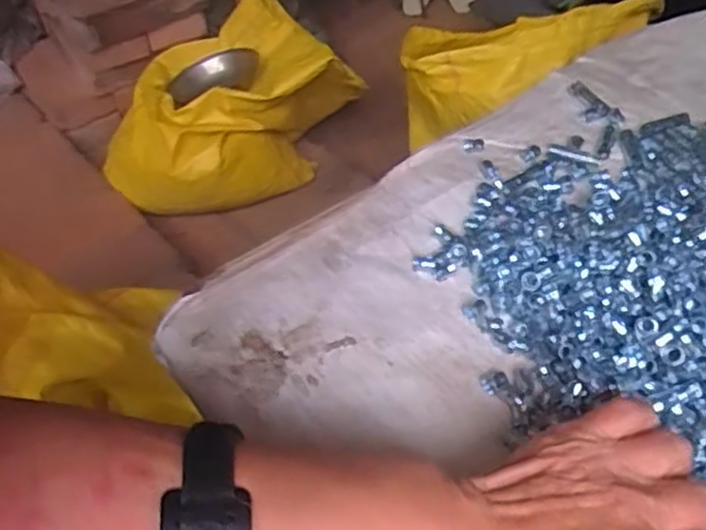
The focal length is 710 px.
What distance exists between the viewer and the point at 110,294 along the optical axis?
0.745 m

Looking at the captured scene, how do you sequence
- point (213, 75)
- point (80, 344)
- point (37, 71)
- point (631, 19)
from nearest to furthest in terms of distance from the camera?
point (80, 344), point (631, 19), point (213, 75), point (37, 71)

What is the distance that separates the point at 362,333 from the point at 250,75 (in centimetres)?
92.1

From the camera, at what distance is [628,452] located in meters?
0.314

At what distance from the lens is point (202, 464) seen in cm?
29.1

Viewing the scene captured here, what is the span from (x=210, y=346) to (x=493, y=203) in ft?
0.749

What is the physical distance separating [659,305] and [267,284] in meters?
0.239

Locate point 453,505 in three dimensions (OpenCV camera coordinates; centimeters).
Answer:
(4.2, 10.1, 30.1)

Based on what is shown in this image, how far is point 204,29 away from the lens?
1382 mm

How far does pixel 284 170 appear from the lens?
1.241 m

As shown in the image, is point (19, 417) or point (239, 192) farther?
point (239, 192)

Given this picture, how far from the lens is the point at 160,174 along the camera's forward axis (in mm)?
1165

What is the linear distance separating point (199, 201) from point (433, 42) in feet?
1.712

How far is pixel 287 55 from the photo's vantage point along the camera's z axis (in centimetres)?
122.1

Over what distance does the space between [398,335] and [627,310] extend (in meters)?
0.135

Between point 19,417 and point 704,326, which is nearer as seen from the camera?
point 19,417

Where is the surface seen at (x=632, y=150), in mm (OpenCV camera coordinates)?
(216, -89, 562)

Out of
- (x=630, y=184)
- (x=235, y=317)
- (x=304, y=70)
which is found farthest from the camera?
(x=304, y=70)

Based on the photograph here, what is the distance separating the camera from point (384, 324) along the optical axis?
45.5 centimetres

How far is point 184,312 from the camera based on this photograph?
0.451 m

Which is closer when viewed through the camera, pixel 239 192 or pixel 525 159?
pixel 525 159

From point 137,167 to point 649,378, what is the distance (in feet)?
3.294

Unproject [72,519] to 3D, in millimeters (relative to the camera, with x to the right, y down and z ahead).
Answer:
(-107, 97, 269)
